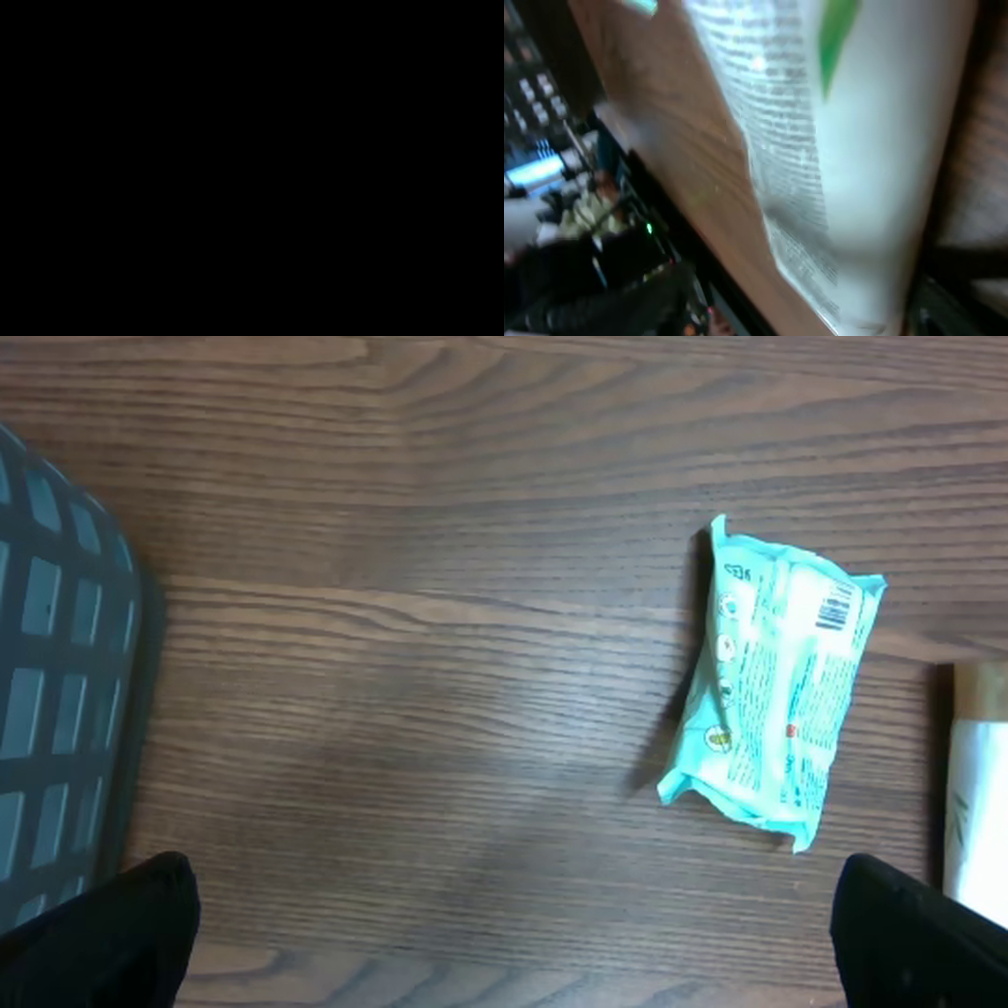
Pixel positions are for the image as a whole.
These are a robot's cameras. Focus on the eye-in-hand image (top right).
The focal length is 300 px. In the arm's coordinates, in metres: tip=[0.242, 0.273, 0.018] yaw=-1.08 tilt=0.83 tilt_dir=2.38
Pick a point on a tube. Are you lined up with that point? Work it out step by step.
Tube: pixel (876, 140)
Where the gripper would land if lowered straight down: (811, 266)
Offset right in the image ≈ 0.014 m
Offset up in the image ≈ 0.054 m
Image right, in the arm's axes = (cos(yaw), sin(yaw)) = (cos(-1.08), sin(-1.08)) = (0.471, -0.882)
Image up, in the arm's axes = (-sin(yaw), cos(yaw)) = (0.882, 0.471)
Move = offset right × image right + offset up × image up = 0.014 × (0.471, -0.882) + 0.054 × (0.882, 0.471) = (0.054, 0.013) m
Target = tip + move = (0.242, 0.273) + (0.054, 0.013) = (0.296, 0.286) m
Length of the move = √(0.054² + 0.013²) = 0.056 m
Lined up (within 0.02 m)? 0.056 ≥ 0.02, so no
